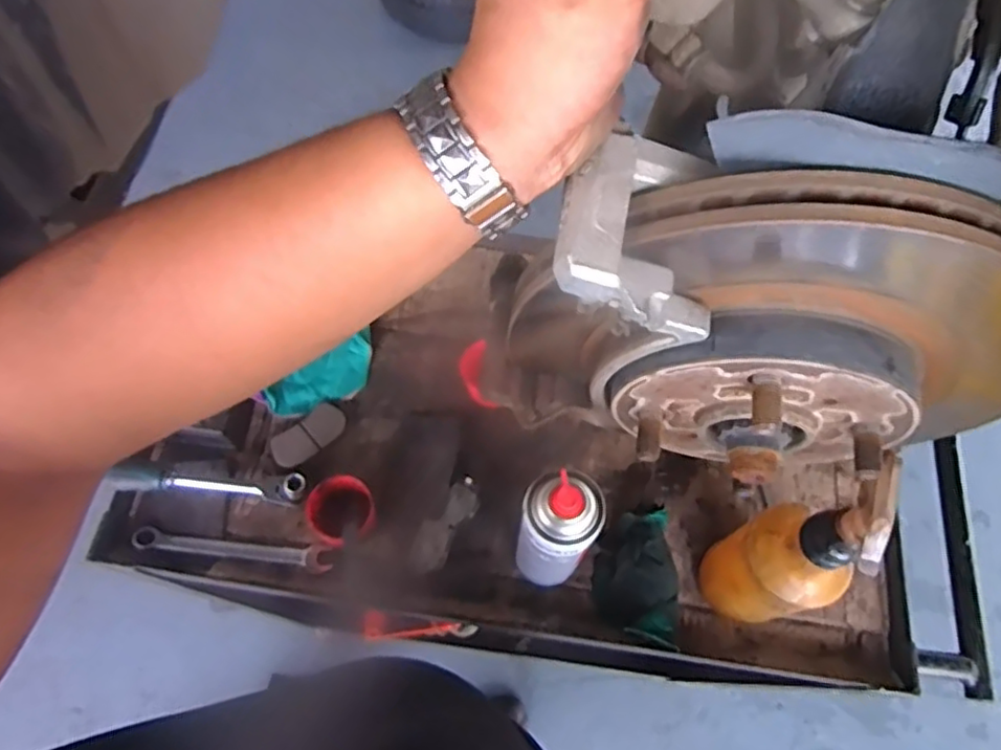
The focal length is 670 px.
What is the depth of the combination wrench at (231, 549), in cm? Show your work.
Edges: (131, 540), (331, 563)
Physical size across the view ≈ 21.2 cm
Apparent size = √((331 - 131)² + (563 - 540)²) = 201 px
Distance = focal length · physical size / apparent size = 670 · 21.2 / 201 = 70.7 cm
